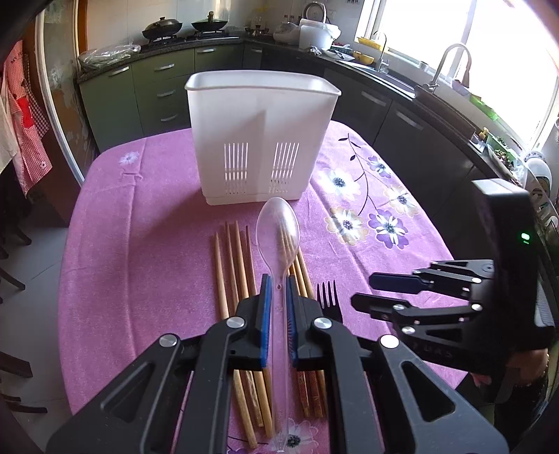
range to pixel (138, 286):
196 millimeters.
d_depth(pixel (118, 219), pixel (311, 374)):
69 millimeters.
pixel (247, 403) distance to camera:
147 millimeters.
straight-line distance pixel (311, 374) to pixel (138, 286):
202 millimeters.
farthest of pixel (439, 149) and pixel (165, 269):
Pixel (439, 149).
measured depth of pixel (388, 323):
208 millimeters.
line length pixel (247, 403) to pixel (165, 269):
164 millimeters.
